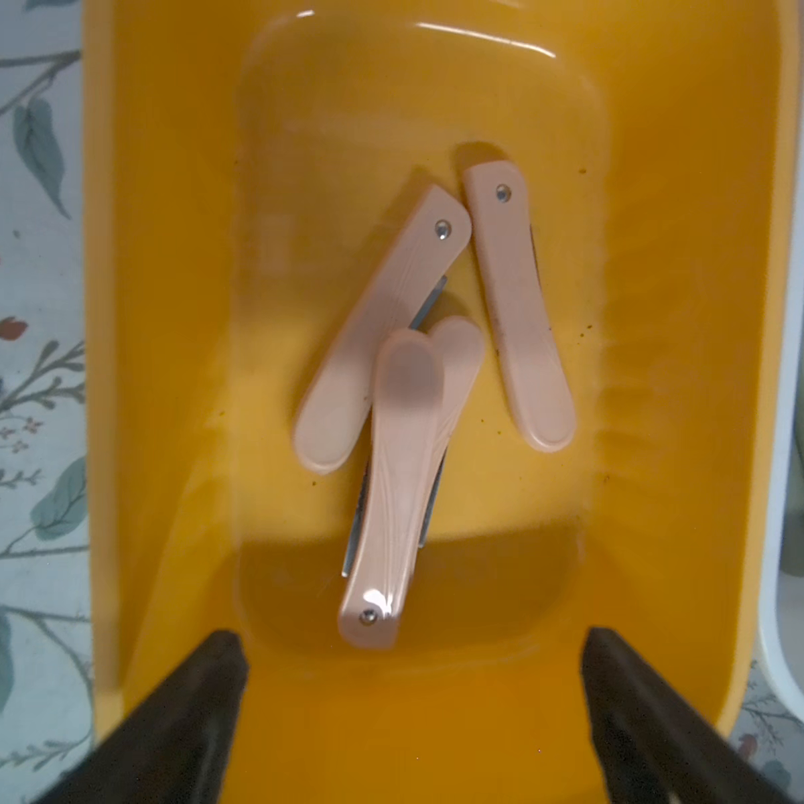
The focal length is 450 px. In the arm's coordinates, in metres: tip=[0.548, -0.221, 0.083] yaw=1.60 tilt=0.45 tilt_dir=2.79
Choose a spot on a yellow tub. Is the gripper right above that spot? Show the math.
Yellow tub: at (277, 118)
Where the gripper would land: (396, 559)
Offset right in the image ≈ -0.035 m
Offset up in the image ≈ 0.130 m
Image right, in the arm's axes = (cos(yaw), sin(yaw)) = (cos(1.60), sin(1.60)) = (-0.029, 1.000)
Image up, in the arm's axes = (-sin(yaw), cos(yaw)) = (-1.000, -0.029)
Move = offset right × image right + offset up × image up = -0.035 × (-0.029, 1.000) + 0.130 × (-1.000, -0.029) = (-0.129, -0.039) m
Target = tip + move = (0.548, -0.221) + (-0.129, -0.039) = (0.419, -0.260) m
Length of the move = √((-0.129)² + (-0.039)²) = 0.135 m
Lined up (within 0.02 m)? 0.135 ≥ 0.02, so no
